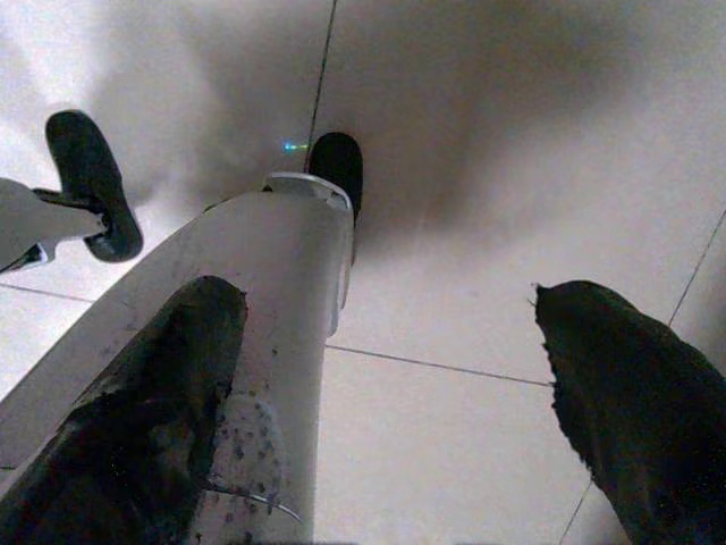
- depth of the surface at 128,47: 49.8 cm
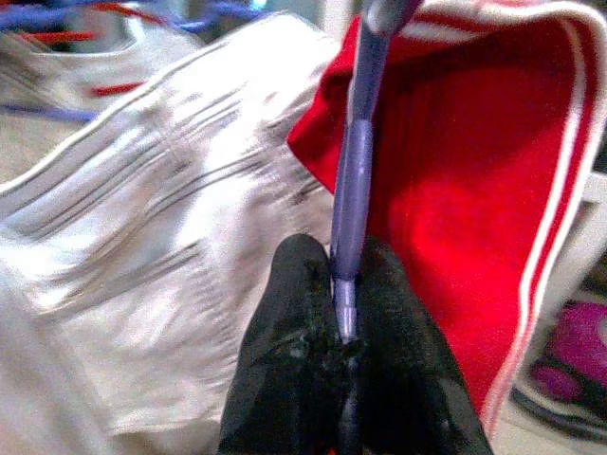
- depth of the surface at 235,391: 5.9 cm
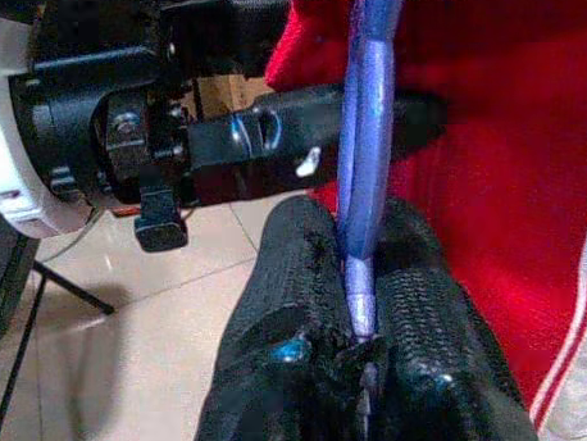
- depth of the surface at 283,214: 8.2 cm
